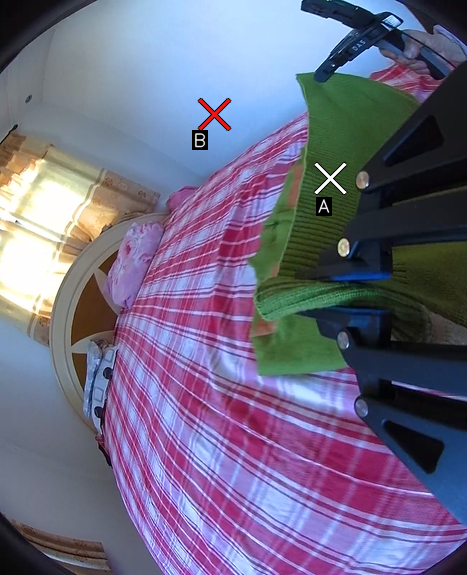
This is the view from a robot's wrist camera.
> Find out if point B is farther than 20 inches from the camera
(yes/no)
Yes.
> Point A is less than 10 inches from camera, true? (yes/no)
Yes.
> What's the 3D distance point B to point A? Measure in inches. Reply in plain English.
Point A lies at a distance from point B of about 65.7 inches.
